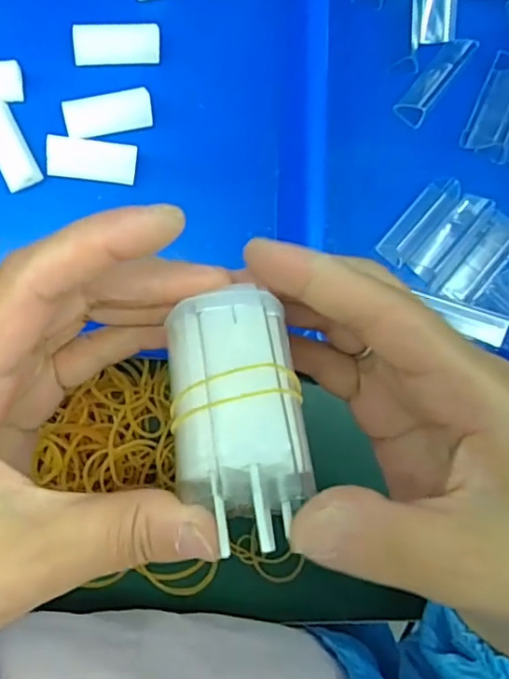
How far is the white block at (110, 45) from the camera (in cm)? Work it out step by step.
Endpoints: (72, 45), (160, 44)
True size ≈ 4.7 cm
Apparent size = √((160 − 72)² + (45 − 44)²) = 88 px
Focal length ≈ 560 px
Distance from the camera = focal length × true size / apparent size = 560 × 4.7 / 88 = 29.9 cm
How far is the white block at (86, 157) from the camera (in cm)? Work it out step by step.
Endpoints: (45, 155), (136, 165)
True size ≈ 4.8 cm
Apparent size = √((136 − 45)² + (165 − 155)²) = 92 px
Distance from the camera = focal length × true size / apparent size = 560 × 4.8 / 92 = 29.2 cm
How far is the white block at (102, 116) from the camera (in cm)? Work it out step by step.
Endpoints: (64, 122), (151, 105)
True size ≈ 4.7 cm
Apparent size = √((151 − 64)² + (122 − 105)²) = 89 px
Distance from the camera = focal length × true size / apparent size = 560 × 4.7 / 89 = 29.6 cm
